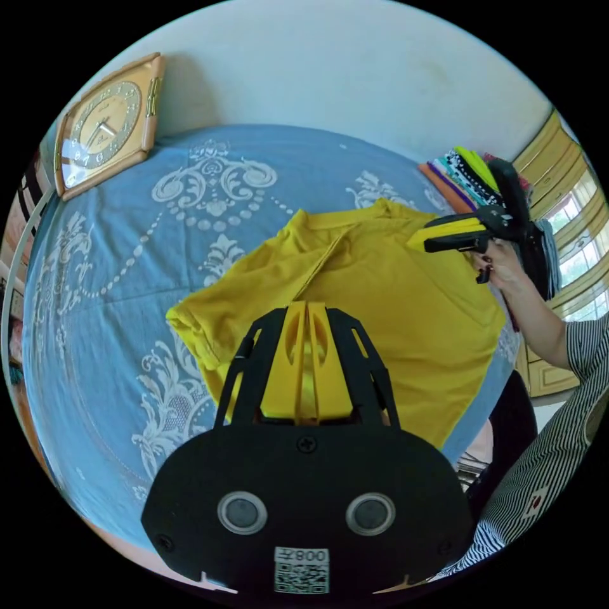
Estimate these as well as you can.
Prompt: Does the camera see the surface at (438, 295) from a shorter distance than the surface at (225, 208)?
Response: no

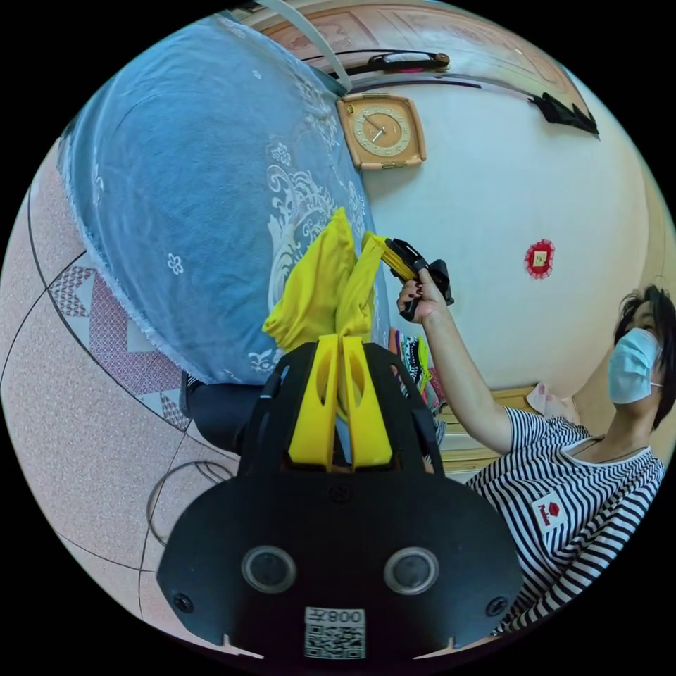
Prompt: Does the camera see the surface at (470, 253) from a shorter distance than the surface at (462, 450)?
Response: yes

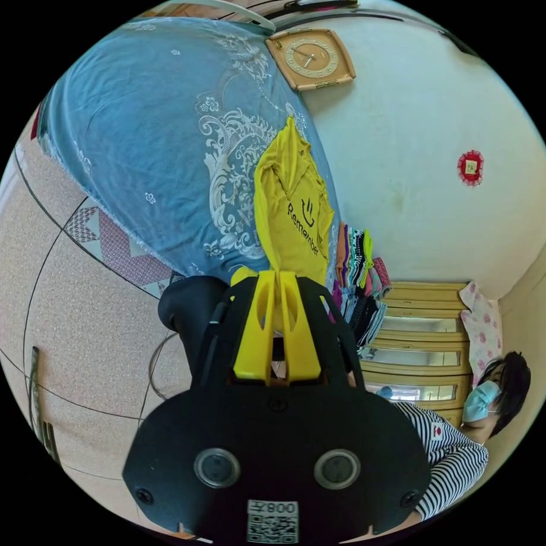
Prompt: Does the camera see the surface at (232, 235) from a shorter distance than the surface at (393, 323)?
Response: yes

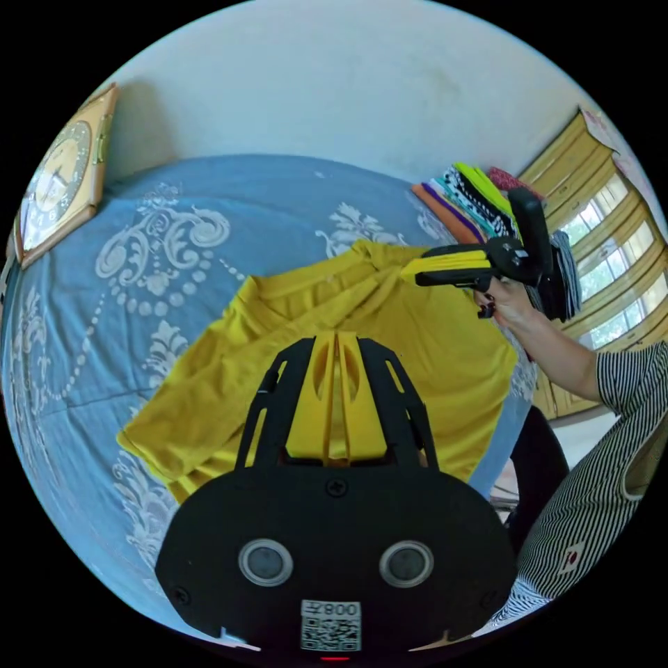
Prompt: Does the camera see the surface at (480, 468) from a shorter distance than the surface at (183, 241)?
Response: no

